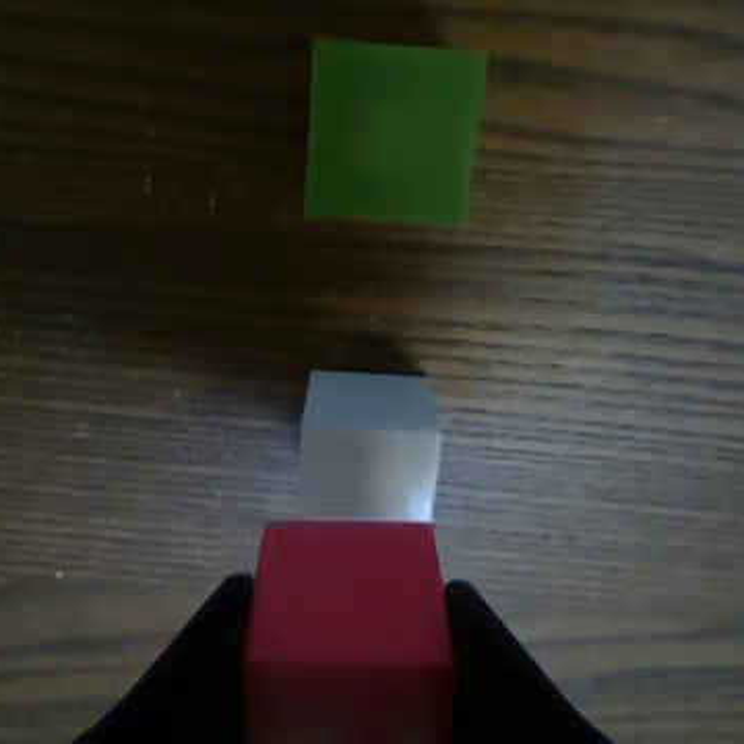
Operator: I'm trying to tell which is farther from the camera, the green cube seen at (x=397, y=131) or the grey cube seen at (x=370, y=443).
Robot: The farther one is the grey cube.
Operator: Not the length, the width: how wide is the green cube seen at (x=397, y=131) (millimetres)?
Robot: Probably around 25 millimeters.
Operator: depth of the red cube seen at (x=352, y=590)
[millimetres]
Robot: Around 86 millimeters.
